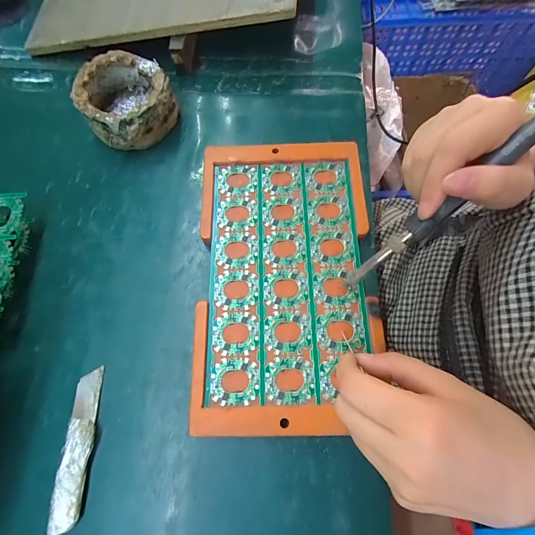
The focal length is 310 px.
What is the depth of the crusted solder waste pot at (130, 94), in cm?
30.0
